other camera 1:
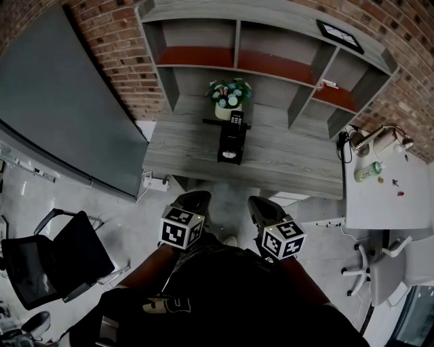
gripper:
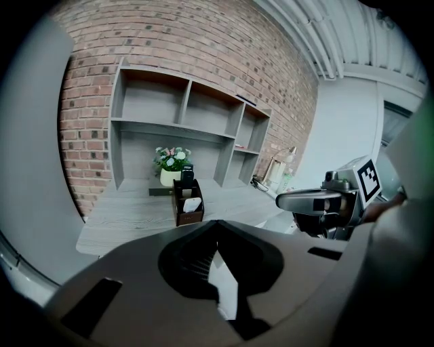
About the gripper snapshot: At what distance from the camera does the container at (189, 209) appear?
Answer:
Approximately 13.3 inches
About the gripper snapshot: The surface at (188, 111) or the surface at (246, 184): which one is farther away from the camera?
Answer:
The surface at (246, 184)
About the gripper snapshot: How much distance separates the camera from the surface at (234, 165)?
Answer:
Approximately 32.8 inches
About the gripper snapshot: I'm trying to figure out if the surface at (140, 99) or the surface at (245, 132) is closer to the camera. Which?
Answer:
The surface at (140, 99)
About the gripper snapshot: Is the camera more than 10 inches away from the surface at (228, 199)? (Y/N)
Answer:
Y
